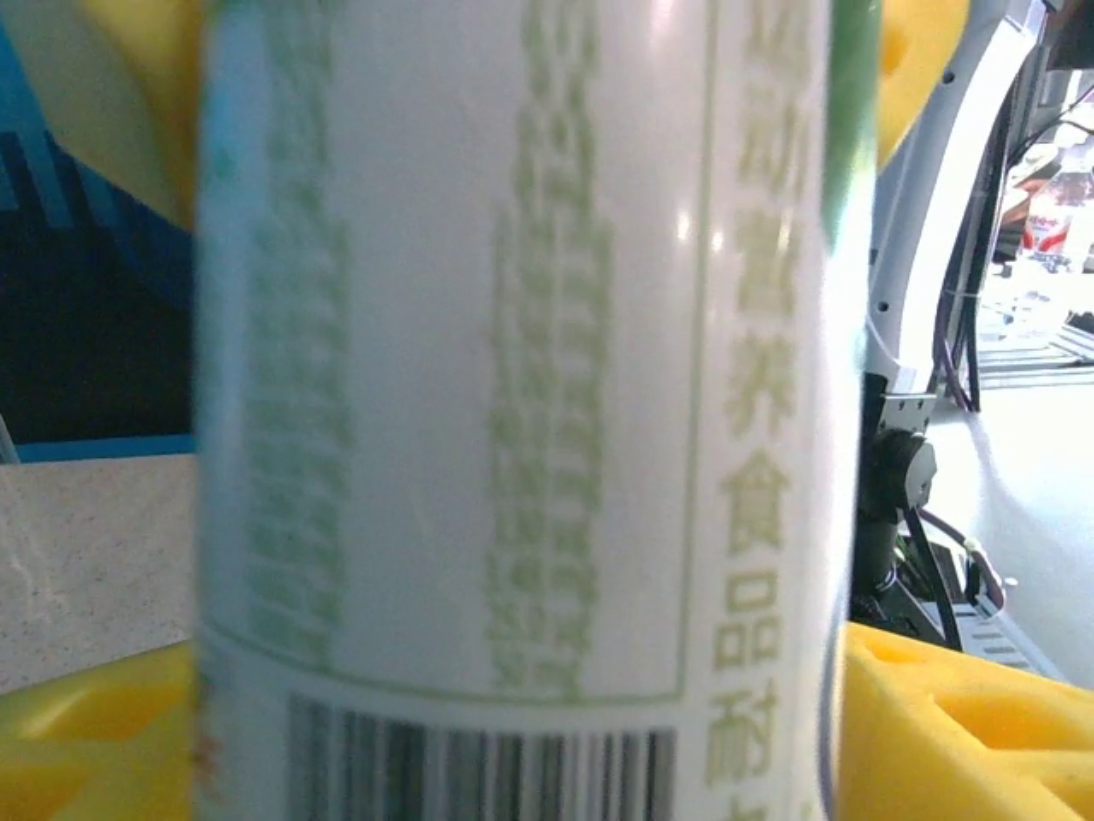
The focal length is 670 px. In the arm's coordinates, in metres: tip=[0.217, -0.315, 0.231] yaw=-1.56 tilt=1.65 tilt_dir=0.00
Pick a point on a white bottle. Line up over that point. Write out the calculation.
White bottle: pixel (515, 378)
Going straight down, the gripper lands: below the image
Gap right in the image: about 0.000 m
Gap up in the image: about -0.027 m (measured parallel to the ground, though from here the point appears above the landing spot)
Image right, in the arm's axes = (cos(yaw), sin(yaw)) = (cos(-1.56), sin(-1.56)) = (0.011, -1.000)
Image up, in the arm's axes = (-sin(yaw), cos(yaw)) = (1.000, 0.011)
Move = gap right * image right + gap up * image up = 0.000 * (0.011, -1.000) + (-0.027) * (1.000, 0.011) = (-0.027, 0.000) m
New position = tip + move = (0.217, -0.315) + (-0.027, 0.000) = (0.190, -0.315) m
Length of the move = sqrt((-0.027)^2 + 0.000^2) = 0.027 m
Lined up to begin with (within 0.02 m)? 0.027 >= 0.02, so no
